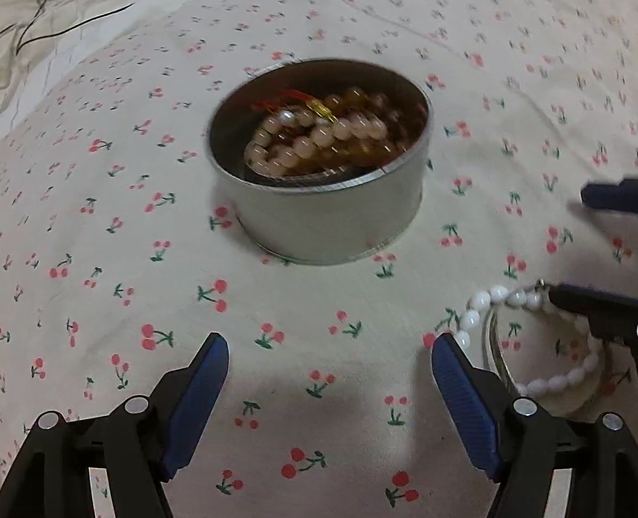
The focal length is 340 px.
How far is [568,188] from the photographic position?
0.463 ft

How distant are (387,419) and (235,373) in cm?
6.5

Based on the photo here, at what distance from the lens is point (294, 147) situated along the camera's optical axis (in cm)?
13.4

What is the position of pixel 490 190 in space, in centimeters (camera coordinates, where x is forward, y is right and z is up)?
(14.8, 8.5, 3.4)

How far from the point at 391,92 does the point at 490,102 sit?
7.4 cm

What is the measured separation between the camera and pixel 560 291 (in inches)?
4.44

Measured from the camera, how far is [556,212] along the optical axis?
5.44 inches

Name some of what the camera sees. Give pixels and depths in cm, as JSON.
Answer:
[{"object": "cherry-print sheet", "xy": [330, 235], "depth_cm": 13.1}]

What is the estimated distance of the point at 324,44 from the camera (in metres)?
0.223

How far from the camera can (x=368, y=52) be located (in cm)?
20.8

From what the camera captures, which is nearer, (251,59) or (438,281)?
(438,281)

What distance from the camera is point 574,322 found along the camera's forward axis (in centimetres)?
11.9

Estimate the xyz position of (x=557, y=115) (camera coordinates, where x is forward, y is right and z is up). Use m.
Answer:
(0.157, 0.150, 0.090)

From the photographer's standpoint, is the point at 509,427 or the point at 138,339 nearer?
the point at 509,427

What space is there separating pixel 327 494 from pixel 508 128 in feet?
0.669

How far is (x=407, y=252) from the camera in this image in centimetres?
14.3

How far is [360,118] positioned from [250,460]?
0.149m

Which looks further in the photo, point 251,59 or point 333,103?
point 251,59
